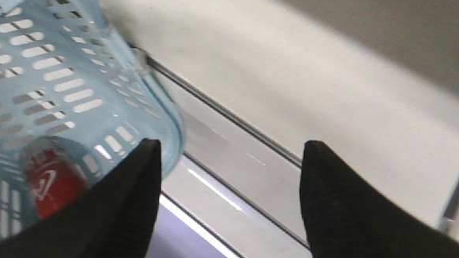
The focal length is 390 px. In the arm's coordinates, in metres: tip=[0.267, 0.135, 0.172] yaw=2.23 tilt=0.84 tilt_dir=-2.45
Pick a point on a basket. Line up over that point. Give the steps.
Basket: at (65, 75)
Where the gripper would land: (238, 231)
Offset right in the picture ~ -0.181 m
Offset up in the picture ~ 0.153 m
Picture right, in the arm's axes = (cos(yaw), sin(yaw)) = (cos(2.23), sin(2.23)) = (-0.612, 0.790)
Picture up, in the arm's axes = (-sin(yaw), cos(yaw)) = (-0.790, -0.612)
Move = offset right * picture right + offset up * picture up = -0.181 * (-0.612, 0.790) + 0.153 * (-0.790, -0.612) = (-0.010, -0.237) m
New position = tip + move = (0.267, 0.135) + (-0.010, -0.237) = (0.257, -0.102) m
Distance to move = sqrt((-0.010)**2 + (-0.237)**2) = 0.237 m
Lined up already (within 0.02 m)? 0.237 >= 0.02, so no
